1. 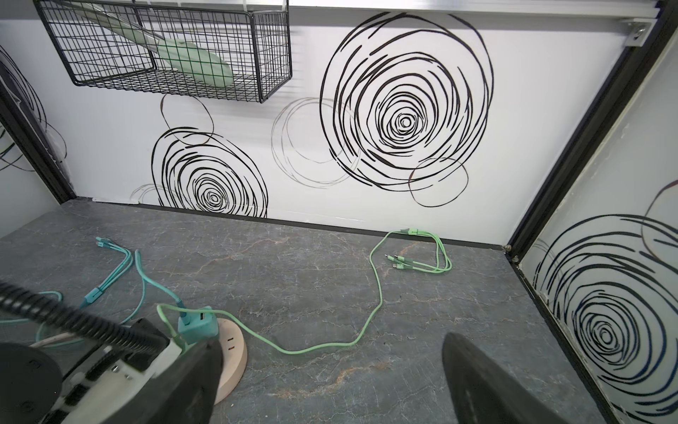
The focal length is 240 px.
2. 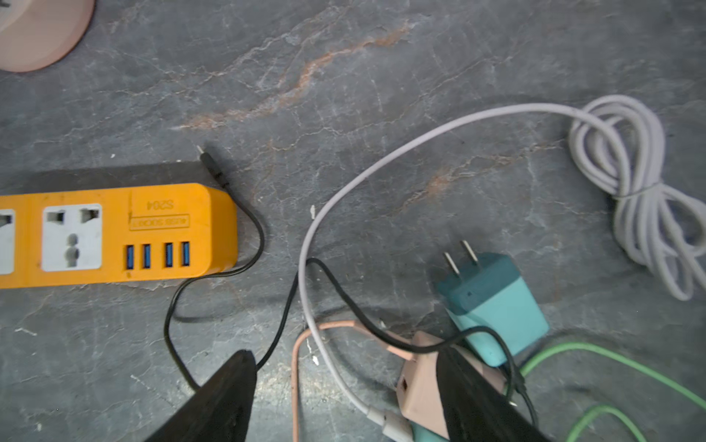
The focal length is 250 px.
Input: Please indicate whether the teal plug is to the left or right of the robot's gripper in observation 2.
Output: right
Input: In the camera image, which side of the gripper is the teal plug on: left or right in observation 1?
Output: left
